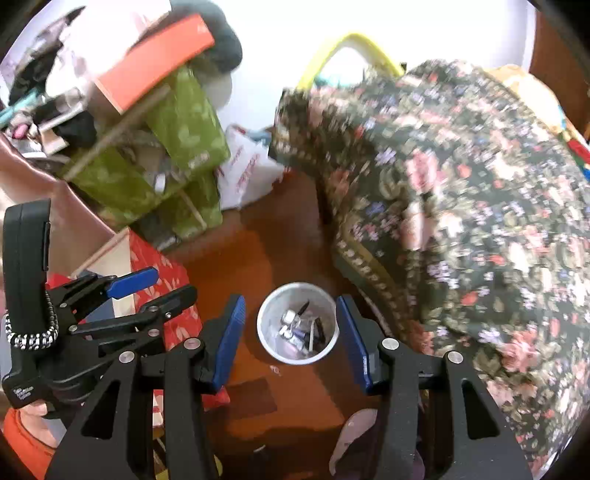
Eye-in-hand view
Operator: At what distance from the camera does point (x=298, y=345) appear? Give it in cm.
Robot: 59.5 centimeters
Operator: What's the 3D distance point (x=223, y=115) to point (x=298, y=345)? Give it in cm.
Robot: 95.0 centimeters
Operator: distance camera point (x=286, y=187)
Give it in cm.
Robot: 91.3 centimeters
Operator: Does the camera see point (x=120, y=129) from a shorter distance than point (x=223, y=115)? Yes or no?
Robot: yes
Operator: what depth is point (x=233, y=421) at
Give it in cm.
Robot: 54.5 centimeters
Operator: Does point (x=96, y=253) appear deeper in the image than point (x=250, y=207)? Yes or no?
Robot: no
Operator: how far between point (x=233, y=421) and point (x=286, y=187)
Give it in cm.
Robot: 88.9 centimeters
